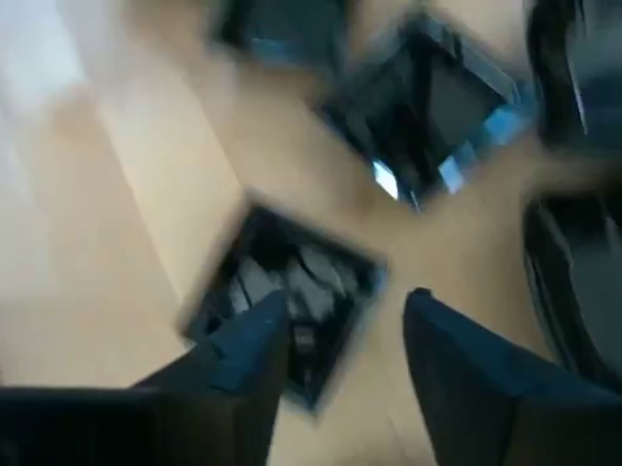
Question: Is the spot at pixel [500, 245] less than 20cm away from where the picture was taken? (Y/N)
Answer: Y.

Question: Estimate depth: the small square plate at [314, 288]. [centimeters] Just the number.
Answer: 15.9

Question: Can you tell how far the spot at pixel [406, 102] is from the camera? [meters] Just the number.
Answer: 0.160

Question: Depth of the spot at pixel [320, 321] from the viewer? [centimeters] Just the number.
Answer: 15.7

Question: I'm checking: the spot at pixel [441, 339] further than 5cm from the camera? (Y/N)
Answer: Y.

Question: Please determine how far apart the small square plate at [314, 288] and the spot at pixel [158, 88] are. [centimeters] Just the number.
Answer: 11.7

